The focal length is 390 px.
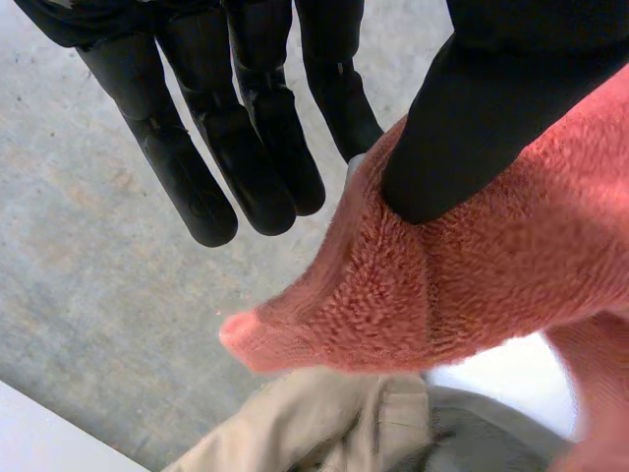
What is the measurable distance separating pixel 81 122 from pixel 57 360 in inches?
13.69

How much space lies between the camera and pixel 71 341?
0.56 metres

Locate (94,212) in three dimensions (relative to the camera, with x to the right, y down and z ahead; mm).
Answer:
(-325, -39, 565)

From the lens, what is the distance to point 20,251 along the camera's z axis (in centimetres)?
53.9

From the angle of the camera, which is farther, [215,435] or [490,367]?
[490,367]

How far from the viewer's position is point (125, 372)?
0.58 meters

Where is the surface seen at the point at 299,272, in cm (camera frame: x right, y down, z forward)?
(-2.7, 5.6, 64.9)

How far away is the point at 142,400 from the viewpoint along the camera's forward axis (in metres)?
0.59

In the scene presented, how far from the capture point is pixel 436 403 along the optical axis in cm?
28.7

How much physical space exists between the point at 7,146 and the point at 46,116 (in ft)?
0.21

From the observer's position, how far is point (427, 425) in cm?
27.1

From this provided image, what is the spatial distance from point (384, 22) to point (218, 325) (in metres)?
0.60

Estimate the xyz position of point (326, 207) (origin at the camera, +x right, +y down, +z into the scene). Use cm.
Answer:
(1.9, -5.4, 66.3)

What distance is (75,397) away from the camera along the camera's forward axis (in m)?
0.56

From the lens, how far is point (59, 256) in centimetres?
55.3

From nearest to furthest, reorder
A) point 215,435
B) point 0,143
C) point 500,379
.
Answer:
point 215,435 → point 500,379 → point 0,143

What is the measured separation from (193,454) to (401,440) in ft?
0.45

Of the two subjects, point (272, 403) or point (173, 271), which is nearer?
point (272, 403)

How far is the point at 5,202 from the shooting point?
53.4 centimetres

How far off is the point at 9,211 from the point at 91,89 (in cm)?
20.9

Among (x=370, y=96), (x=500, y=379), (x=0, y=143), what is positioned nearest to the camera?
(x=500, y=379)

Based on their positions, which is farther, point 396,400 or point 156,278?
point 156,278

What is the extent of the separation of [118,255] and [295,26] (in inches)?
18.41
